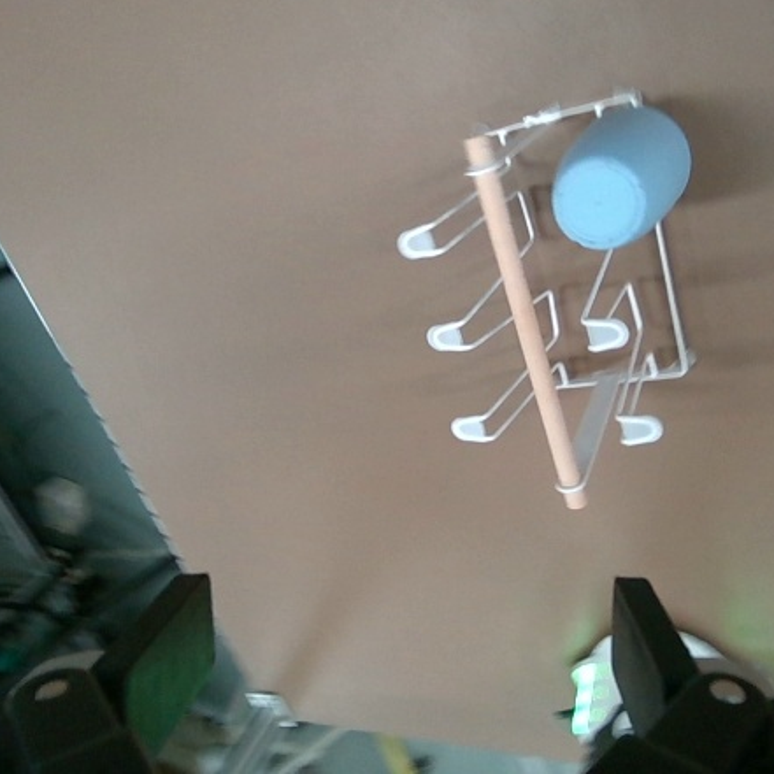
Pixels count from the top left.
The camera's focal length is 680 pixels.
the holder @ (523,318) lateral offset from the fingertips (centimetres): 5.1 to the right
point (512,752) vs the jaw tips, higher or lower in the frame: lower
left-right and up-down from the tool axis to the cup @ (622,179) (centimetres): 10.0 to the right, then 14.1 up
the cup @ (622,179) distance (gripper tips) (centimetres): 27.5
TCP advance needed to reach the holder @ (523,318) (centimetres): 25.2
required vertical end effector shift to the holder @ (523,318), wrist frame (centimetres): 6.5 up
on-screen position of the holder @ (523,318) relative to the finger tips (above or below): above
